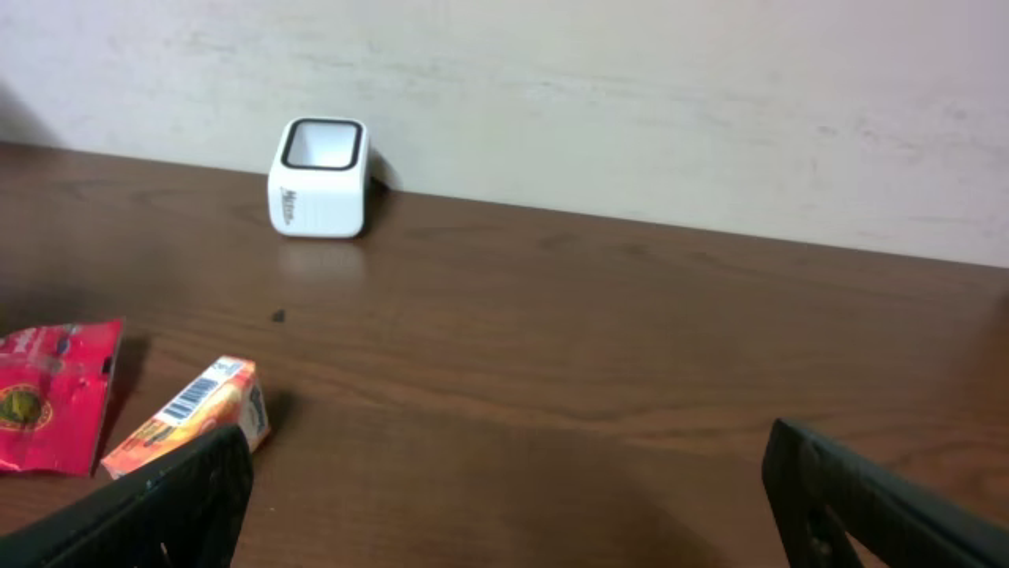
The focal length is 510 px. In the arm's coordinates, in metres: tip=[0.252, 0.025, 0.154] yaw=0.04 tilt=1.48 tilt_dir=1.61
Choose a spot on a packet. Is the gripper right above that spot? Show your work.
Packet: pixel (57, 357)
Going straight down, the gripper lands: below the image
Error right in the image ≈ -0.250 m
Error up in the image ≈ 0.165 m
Image right, in the arm's axes = (cos(yaw), sin(yaw)) = (cos(0.04), sin(0.04)) = (0.999, 0.040)
Image up, in the arm's axes = (-sin(yaw), cos(yaw)) = (-0.040, 0.999)
Move = error right × image right + error up × image up = -0.250 × (0.999, 0.040) + 0.165 × (-0.040, 0.999) = (-0.256, 0.155) m
Target = tip + move = (0.252, 0.025) + (-0.256, 0.155) = (-0.004, 0.180) m
Length of the move = √((-0.256)² + 0.155²) = 0.299 m
Lined up (within 0.02 m)? 0.299 ≥ 0.02, so no
